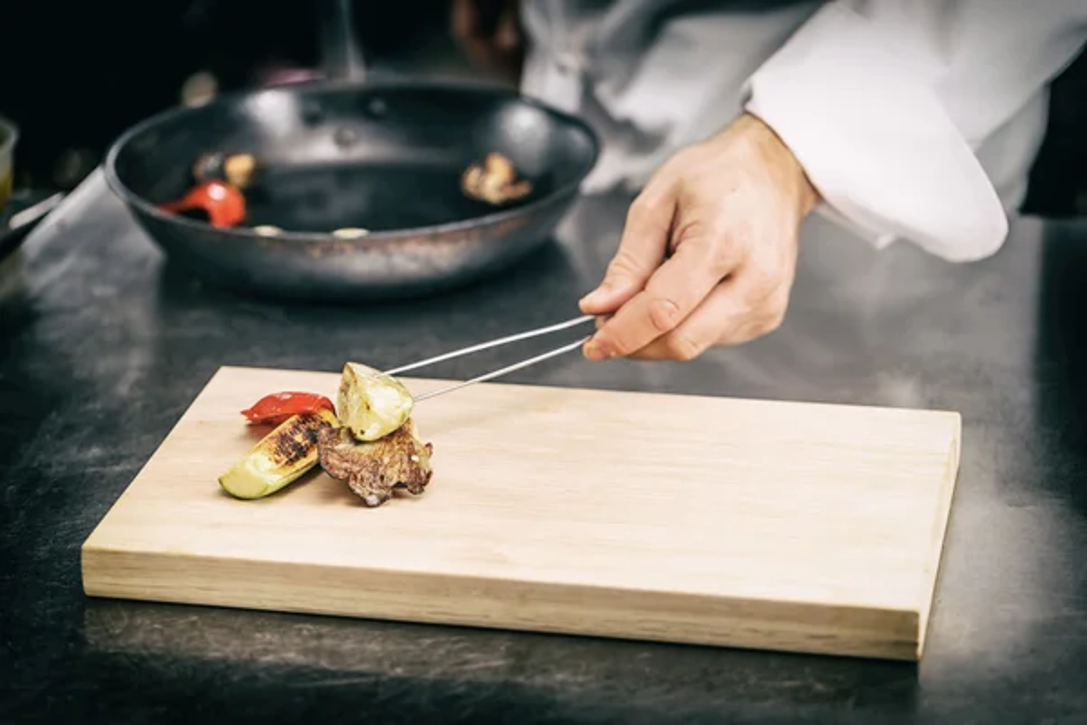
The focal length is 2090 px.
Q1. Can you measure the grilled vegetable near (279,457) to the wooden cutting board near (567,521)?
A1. 0.15 m

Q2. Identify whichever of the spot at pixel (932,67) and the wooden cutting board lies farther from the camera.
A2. The spot at pixel (932,67)

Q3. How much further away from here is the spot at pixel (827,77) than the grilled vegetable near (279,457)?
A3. 0.24 m

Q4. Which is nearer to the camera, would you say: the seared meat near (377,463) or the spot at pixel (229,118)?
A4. The seared meat near (377,463)

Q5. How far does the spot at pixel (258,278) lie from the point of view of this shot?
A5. 1.24 m

